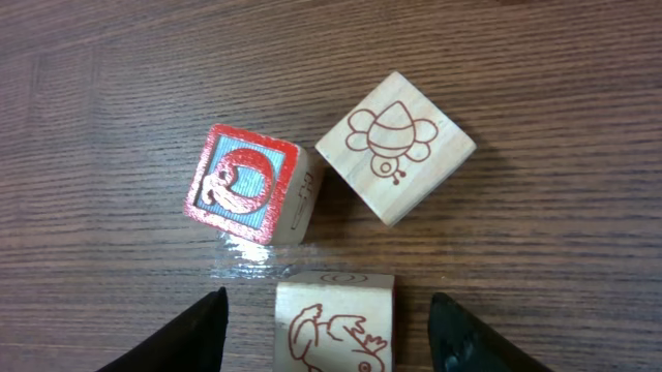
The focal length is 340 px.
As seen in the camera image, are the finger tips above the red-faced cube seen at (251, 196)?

no

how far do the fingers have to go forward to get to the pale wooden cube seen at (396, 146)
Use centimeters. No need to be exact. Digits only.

1

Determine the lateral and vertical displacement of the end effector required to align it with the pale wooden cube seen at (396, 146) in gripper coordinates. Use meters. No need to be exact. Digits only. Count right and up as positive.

[+0.02, +0.04]

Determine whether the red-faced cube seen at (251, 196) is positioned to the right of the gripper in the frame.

no

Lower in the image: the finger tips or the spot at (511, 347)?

the spot at (511, 347)

